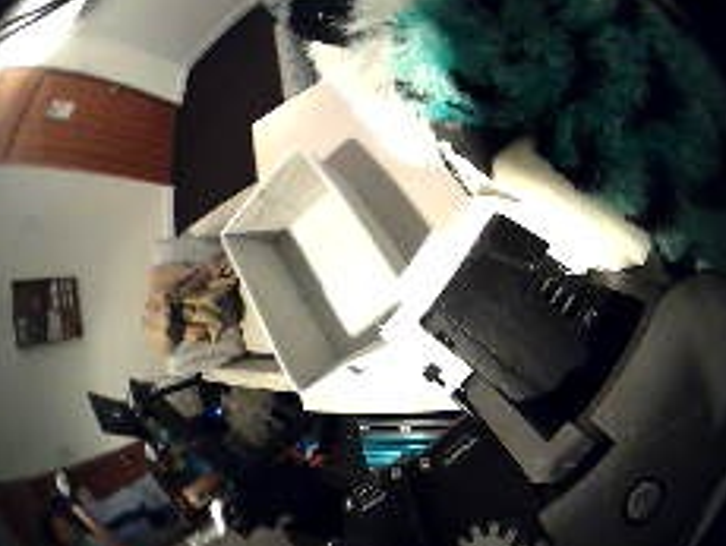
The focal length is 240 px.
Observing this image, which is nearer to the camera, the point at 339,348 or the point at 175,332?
the point at 339,348

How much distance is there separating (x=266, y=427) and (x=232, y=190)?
1.766 meters

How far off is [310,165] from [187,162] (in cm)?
269.1

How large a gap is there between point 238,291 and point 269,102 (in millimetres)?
1616

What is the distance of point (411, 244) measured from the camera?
1.436 ft

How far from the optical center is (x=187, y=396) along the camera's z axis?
1862 millimetres

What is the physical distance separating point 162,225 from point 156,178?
1.952ft

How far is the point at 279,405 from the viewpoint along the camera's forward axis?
3.323 ft

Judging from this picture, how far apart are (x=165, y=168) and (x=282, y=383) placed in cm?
293.2

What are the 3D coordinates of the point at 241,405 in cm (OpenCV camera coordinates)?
(-67.9, 75.1, 112.2)

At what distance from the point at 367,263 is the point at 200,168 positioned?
245.1 centimetres

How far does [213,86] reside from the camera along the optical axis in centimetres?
199.7

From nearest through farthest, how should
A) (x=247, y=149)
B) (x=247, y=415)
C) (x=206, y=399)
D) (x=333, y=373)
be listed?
1. (x=333, y=373)
2. (x=247, y=415)
3. (x=247, y=149)
4. (x=206, y=399)

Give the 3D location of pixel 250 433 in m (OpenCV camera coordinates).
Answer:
(-0.630, 0.924, 1.094)

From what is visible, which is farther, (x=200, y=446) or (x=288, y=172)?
(x=200, y=446)

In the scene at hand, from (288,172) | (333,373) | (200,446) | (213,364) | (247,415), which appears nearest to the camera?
(333,373)

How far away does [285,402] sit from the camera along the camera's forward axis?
3.424ft

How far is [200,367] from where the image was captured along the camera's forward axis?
2.819 feet

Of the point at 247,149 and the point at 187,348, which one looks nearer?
the point at 187,348

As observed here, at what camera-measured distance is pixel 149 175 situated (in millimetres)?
1923

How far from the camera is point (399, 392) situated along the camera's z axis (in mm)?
443

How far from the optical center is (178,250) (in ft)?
2.988

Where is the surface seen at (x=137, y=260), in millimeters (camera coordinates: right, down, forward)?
(-2218, -155, 1737)
